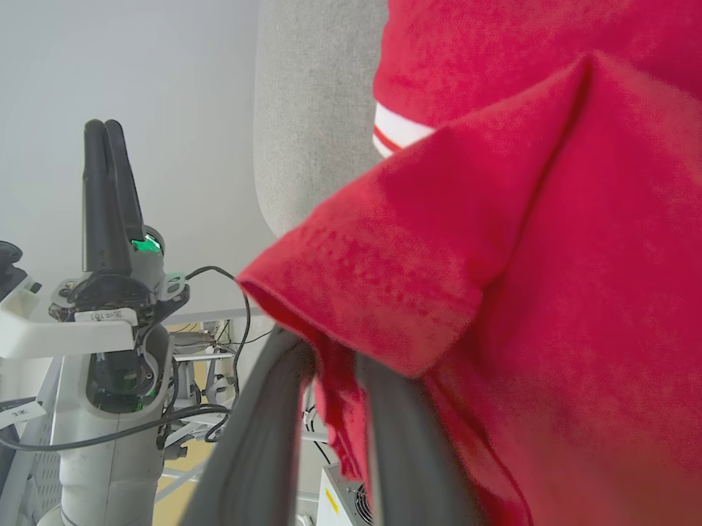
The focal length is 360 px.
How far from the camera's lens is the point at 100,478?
0.264 m

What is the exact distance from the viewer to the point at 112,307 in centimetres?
20.6

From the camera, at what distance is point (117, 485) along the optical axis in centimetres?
26.8

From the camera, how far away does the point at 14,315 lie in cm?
19.1

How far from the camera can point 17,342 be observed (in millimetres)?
185

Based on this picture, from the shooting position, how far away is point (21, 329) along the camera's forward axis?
0.612 feet

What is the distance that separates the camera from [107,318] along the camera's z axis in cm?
20.3
